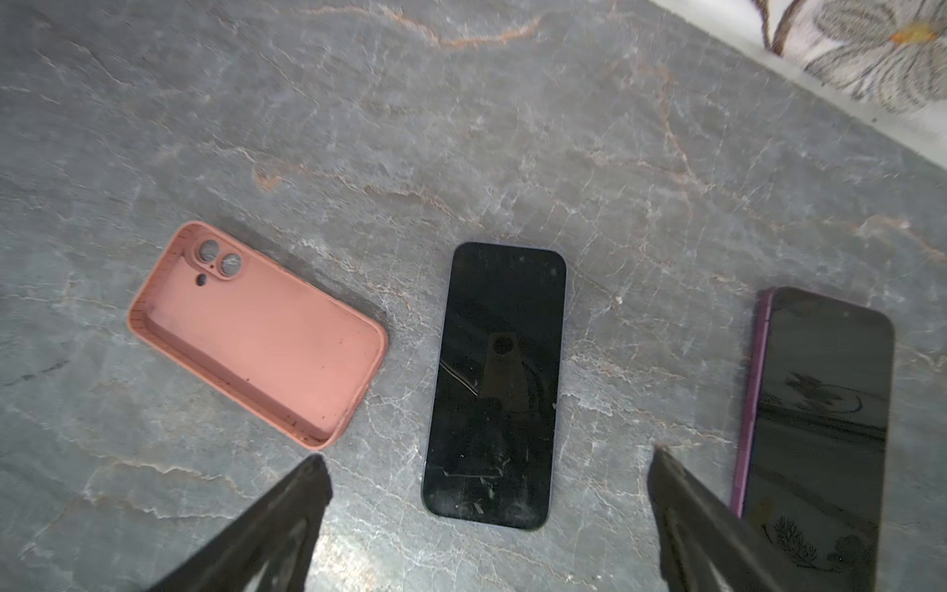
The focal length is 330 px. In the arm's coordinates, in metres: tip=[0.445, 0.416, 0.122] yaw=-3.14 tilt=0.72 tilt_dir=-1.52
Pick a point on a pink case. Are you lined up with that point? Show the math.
Pink case: at (291, 352)
Going straight down, the gripper lands at: (488, 425)
Error right in the image ≈ -0.120 m
Error up in the image ≈ 0.039 m
Image right, in the arm's axes = (cos(yaw), sin(yaw)) = (cos(-3.14), sin(-3.14)) = (-1.000, -0.002)
Image up, in the arm's axes = (-sin(yaw), cos(yaw)) = (0.002, -1.000)
Move = error right × image right + error up × image up = -0.120 × (-1.000, -0.002) + 0.039 × (0.002, -1.000) = (0.120, -0.039) m
Goal = tip + move = (0.445, 0.416) + (0.120, -0.039) = (0.565, 0.377) m
Length of the move = √(0.120² + (-0.039)²) = 0.126 m
Lined up (within 0.02 m)? 0.126 ≥ 0.02, so no
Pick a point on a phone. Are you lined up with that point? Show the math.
Phone: at (488, 465)
Going straight down, the gripper lands at: (488, 425)
Error right in the image ≈ 0.000 m
Error up in the image ≈ -0.019 m
Image right, in the arm's axes = (cos(yaw), sin(yaw)) = (cos(-3.14), sin(-3.14)) = (-1.000, -0.002)
Image up, in the arm's axes = (-sin(yaw), cos(yaw)) = (0.002, -1.000)
Move = error right × image right + error up × image up = 0.000 × (-1.000, -0.002) + (-0.019) × (0.002, -1.000) = (0.000, 0.019) m
Goal = tip + move = (0.445, 0.416) + (0.000, 0.019) = (0.445, 0.435) m
Length of the move = √(0.000² + 0.019²) = 0.019 m
Lined up (within 0.02 m)? 0.019 < 0.02, so yes
